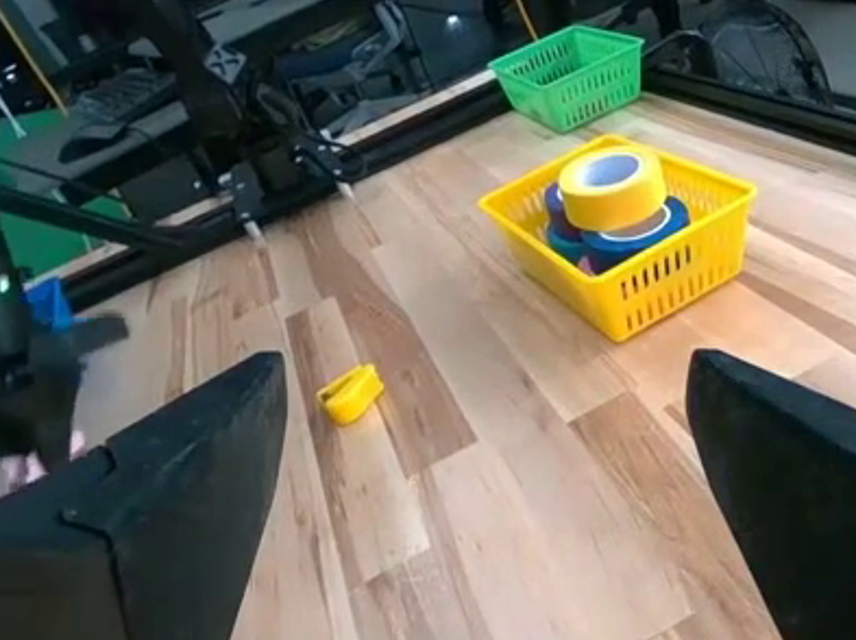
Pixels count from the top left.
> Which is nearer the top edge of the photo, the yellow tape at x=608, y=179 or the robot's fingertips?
the yellow tape at x=608, y=179
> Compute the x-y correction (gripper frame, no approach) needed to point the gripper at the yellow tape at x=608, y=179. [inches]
right: 3.9 inches, down: 2.0 inches
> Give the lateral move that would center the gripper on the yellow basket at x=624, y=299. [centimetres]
right: 9.4 centimetres
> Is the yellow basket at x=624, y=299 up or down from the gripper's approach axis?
down
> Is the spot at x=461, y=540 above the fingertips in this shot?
no
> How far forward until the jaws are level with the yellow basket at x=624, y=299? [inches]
~10.0 inches
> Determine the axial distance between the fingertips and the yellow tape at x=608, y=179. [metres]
~0.323 metres
